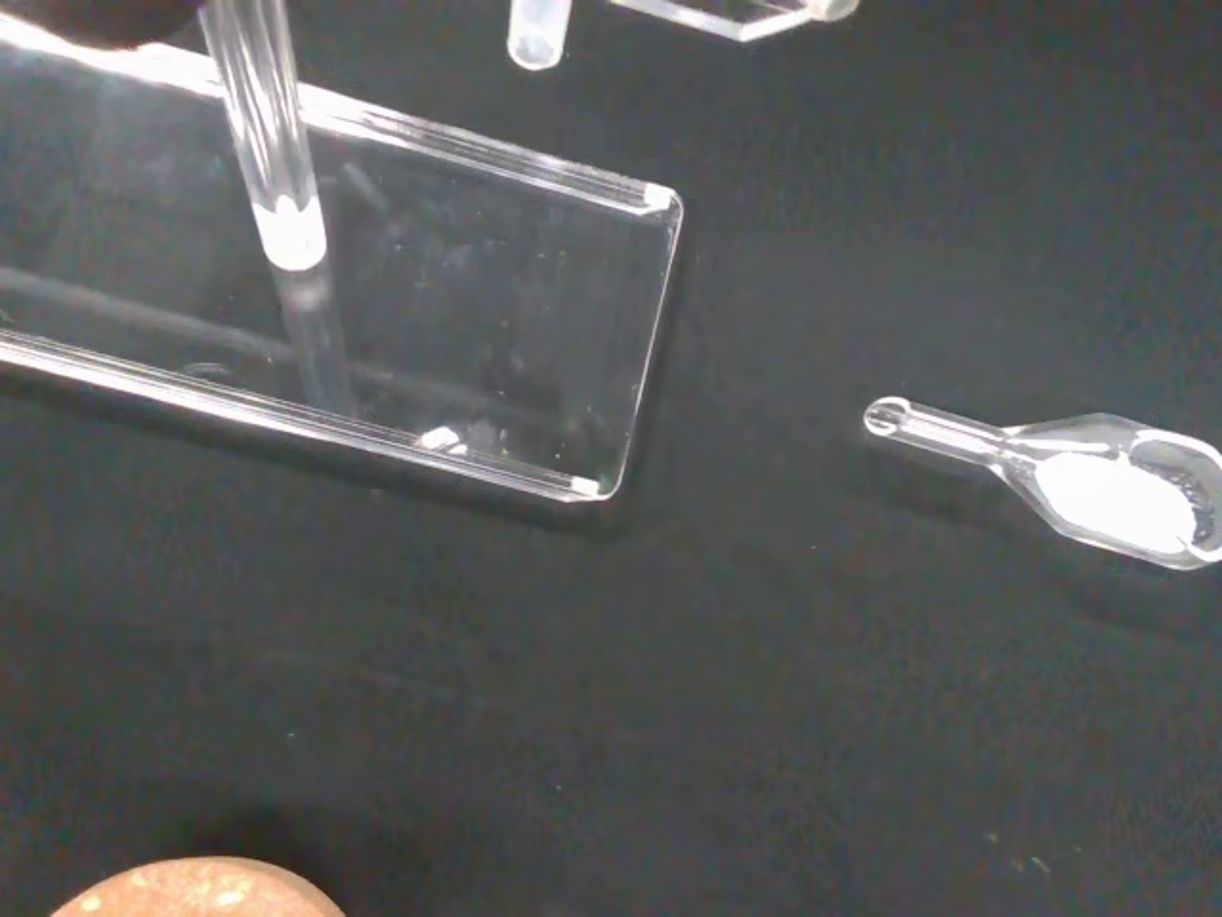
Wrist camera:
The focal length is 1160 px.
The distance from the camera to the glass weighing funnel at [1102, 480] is 12.8 inches.
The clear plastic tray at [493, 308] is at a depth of 12.6 inches.
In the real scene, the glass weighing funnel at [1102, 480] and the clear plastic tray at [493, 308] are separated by 6.9 inches, point to point.
